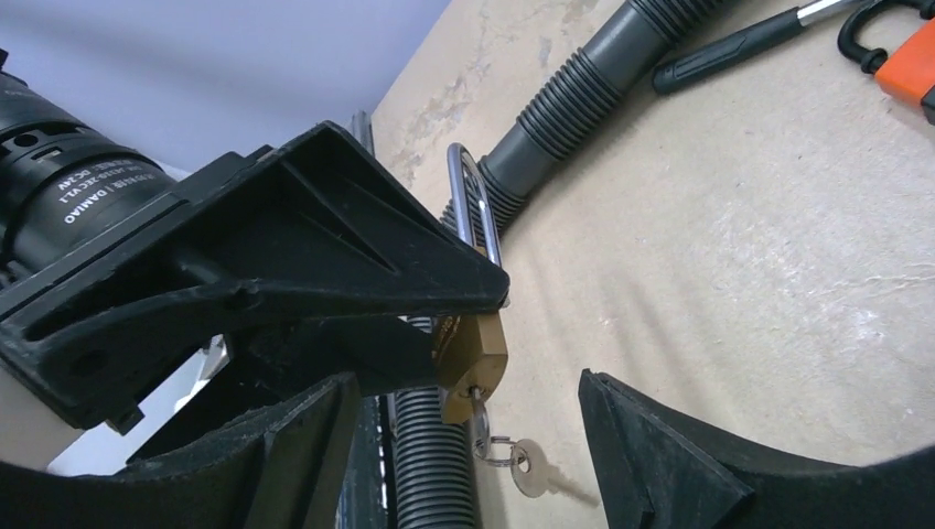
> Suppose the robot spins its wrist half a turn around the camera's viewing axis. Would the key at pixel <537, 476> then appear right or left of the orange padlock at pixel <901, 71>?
Right
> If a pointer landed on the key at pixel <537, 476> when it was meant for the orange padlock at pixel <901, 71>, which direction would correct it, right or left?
Right
